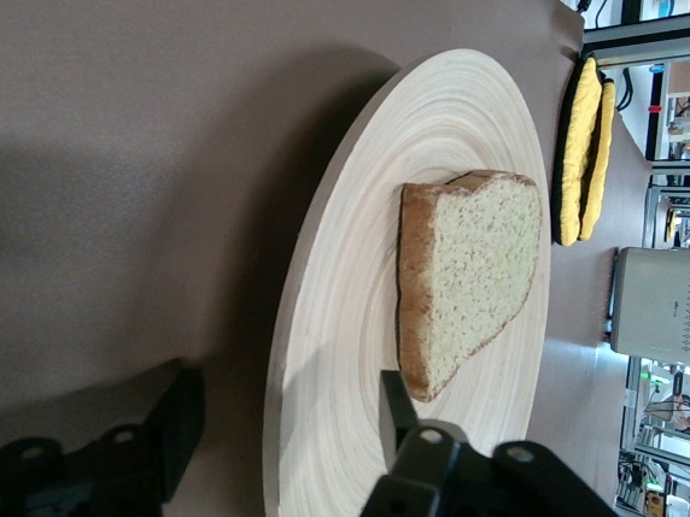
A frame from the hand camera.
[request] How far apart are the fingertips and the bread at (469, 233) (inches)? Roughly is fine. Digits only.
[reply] 6
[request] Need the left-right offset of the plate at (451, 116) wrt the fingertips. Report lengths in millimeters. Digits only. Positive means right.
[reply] 80
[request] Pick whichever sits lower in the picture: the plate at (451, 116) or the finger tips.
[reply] the finger tips
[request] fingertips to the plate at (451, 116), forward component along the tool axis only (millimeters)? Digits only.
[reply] 94
